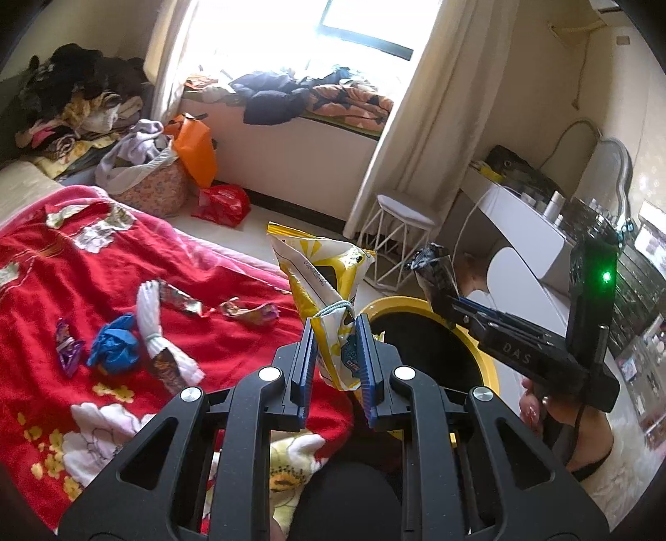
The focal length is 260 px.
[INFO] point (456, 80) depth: 95.0 centimetres
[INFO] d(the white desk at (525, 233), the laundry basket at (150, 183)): 166.2 centimetres
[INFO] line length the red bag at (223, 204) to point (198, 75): 110.4 centimetres
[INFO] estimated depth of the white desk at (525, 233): 64.1 centimetres
